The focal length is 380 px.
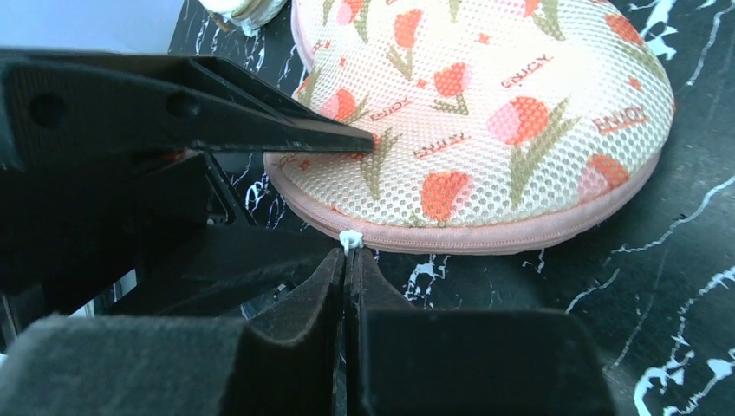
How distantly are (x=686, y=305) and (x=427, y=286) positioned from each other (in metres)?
0.134

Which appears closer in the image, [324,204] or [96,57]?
[96,57]

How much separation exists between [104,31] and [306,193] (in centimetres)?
64.1

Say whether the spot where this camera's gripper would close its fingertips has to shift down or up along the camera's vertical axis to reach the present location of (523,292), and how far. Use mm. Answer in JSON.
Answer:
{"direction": "down", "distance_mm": 28}

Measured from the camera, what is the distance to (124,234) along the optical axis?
0.138m

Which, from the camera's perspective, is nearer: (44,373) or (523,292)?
(44,373)

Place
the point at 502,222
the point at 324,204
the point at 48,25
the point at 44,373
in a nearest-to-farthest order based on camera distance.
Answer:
the point at 44,373 < the point at 502,222 < the point at 324,204 < the point at 48,25

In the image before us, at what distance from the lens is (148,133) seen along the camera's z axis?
10.6 cm

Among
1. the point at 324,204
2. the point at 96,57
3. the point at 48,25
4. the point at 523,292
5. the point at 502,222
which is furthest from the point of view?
the point at 48,25

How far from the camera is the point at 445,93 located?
0.180 metres

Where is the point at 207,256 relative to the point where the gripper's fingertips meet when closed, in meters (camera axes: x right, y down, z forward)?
(-0.062, 0.003, 0.014)

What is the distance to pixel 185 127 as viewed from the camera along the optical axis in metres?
0.114

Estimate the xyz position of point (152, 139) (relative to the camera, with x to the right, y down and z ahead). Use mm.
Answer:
(-62, -21, 107)

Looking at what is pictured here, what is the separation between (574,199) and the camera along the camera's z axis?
129 mm

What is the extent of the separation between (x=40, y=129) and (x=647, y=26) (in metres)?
0.241

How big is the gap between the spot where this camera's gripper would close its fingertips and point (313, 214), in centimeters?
2.2

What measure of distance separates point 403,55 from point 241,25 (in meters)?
0.294

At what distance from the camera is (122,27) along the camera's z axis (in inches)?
23.40

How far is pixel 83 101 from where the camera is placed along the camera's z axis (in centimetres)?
9.1

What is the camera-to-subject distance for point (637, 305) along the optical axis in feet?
0.573

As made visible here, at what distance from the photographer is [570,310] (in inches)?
7.59

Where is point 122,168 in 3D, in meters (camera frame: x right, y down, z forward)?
(-0.086, -0.015, 0.130)

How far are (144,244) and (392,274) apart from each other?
0.166m

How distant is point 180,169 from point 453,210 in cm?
11.7

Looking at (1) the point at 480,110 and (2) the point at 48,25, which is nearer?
(1) the point at 480,110

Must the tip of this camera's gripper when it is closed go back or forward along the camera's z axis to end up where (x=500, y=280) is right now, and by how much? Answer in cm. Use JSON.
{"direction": "forward", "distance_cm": 6.9}

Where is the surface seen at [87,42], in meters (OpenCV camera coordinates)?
(-0.439, -0.266, 0.581)
